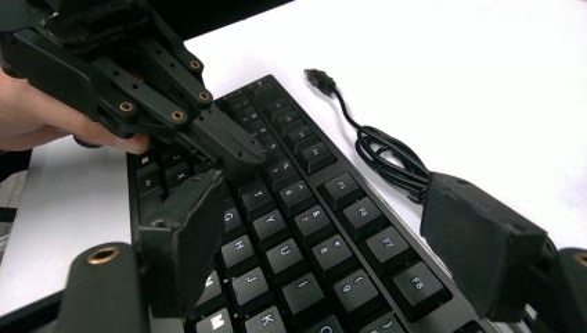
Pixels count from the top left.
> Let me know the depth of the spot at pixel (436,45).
10.4 in
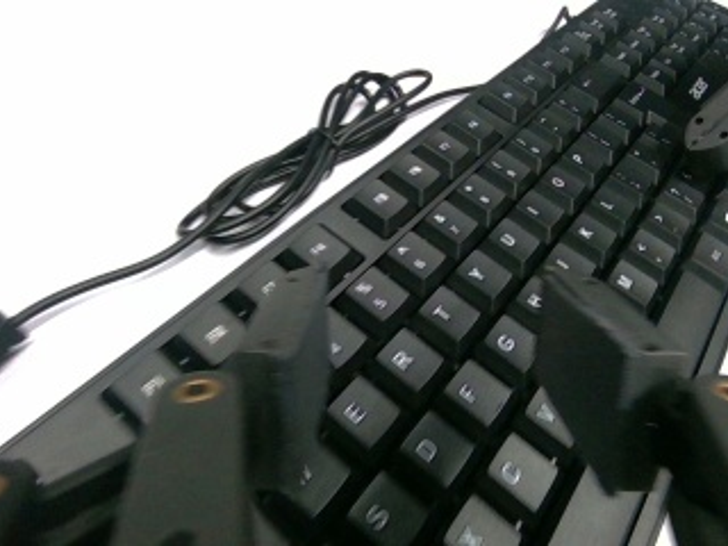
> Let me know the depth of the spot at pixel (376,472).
4.6 in
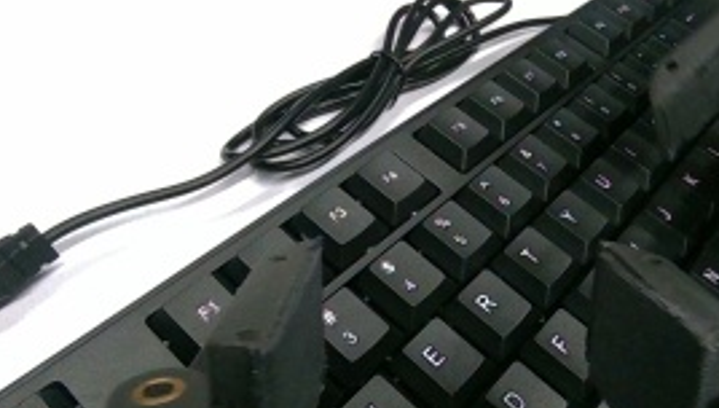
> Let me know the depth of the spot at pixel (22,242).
5.6 in
